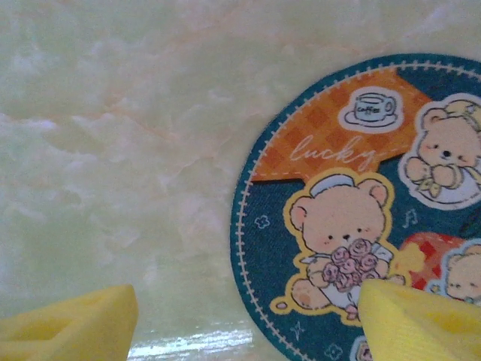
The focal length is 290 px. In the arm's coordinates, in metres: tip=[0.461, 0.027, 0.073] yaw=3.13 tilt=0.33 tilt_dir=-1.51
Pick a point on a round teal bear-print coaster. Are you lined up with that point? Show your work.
Round teal bear-print coaster: at (353, 226)
Going straight down, the gripper lands at: (250, 240)
Error right in the picture ~ 0.054 m
Error up in the picture ~ 0.005 m
Picture right, in the arm's axes = (cos(yaw), sin(yaw)) = (cos(3.13), sin(3.13)) = (-1.000, 0.012)
Picture up, in the arm's axes = (-sin(yaw), cos(yaw)) = (-0.012, -1.000)
Move = error right * picture right + error up * picture up = 0.054 * (-1.000, 0.012) + 0.005 * (-0.012, -1.000) = (-0.054, -0.004) m
New position = tip + move = (0.461, 0.027) + (-0.054, -0.004) = (0.407, 0.023) m
Distance to move = sqrt((-0.054)**2 + (-0.004)**2) = 0.054 m
Lined up (within 0.02 m)? 0.054 >= 0.02, so no
